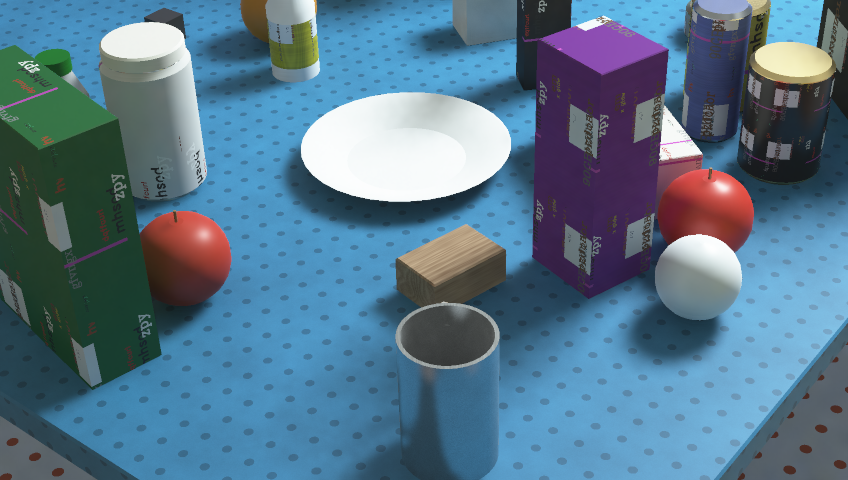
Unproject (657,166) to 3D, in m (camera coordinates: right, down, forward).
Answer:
(0.183, -0.058, 1.041)

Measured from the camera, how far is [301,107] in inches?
52.75

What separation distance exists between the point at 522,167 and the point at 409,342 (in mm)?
377

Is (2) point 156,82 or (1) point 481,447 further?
(2) point 156,82

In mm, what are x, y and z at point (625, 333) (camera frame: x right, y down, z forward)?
(157, 73, 1034)

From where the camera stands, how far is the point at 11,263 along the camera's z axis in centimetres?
102.6

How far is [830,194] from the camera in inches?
46.65

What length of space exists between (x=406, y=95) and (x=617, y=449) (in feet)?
1.656

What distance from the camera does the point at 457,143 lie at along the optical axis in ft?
4.155

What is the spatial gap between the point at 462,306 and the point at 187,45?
0.682m

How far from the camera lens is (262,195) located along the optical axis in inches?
47.59

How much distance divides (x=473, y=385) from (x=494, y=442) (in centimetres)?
6.8

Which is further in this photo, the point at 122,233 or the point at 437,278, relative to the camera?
the point at 437,278

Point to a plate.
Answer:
[406, 146]

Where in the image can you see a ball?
[698, 277]

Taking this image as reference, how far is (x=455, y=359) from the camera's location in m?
0.925

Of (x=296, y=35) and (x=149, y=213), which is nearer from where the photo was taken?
(x=149, y=213)

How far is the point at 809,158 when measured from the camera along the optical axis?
1.184m

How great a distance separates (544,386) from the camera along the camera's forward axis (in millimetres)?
986
